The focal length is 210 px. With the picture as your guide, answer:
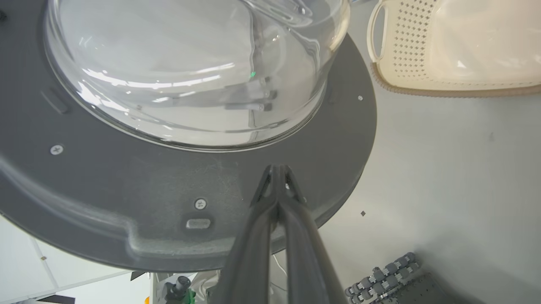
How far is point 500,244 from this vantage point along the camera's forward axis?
0.333 m

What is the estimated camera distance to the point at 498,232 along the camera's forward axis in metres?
0.336
